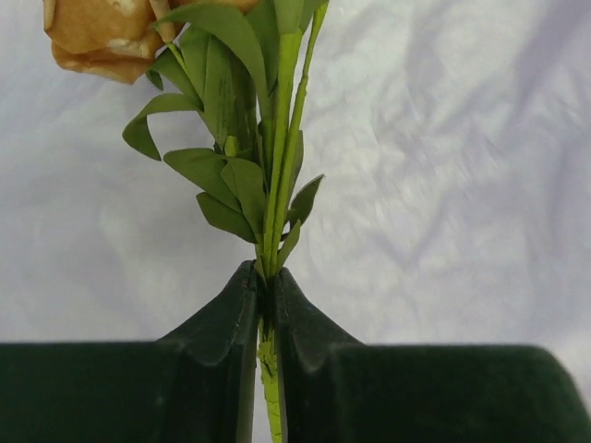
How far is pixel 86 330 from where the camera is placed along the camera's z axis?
0.243 metres

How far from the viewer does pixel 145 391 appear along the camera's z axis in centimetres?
3.0

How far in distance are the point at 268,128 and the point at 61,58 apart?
7.0cm

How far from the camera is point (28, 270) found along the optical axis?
0.763 ft

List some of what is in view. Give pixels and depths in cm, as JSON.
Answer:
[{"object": "green stem", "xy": [285, 175], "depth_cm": 14.1}, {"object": "rusty-brown rose", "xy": [104, 33], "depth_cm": 12.0}]

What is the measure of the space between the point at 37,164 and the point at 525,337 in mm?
318

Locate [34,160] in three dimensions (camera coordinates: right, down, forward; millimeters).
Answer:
(-149, -35, 218)

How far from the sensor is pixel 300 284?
0.244 meters

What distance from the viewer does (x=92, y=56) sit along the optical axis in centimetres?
12.6

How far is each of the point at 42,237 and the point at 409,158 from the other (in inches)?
8.67

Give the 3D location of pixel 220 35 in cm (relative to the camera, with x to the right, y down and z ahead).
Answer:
(-2.4, -6.0, 12.7)

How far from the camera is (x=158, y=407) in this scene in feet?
0.101

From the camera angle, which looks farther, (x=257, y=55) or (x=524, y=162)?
(x=524, y=162)

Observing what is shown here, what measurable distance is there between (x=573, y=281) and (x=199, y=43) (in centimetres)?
25.7

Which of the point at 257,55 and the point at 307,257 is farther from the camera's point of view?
the point at 307,257

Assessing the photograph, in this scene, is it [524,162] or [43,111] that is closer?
[43,111]

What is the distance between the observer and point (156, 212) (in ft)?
0.753

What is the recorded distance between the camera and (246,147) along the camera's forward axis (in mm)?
145
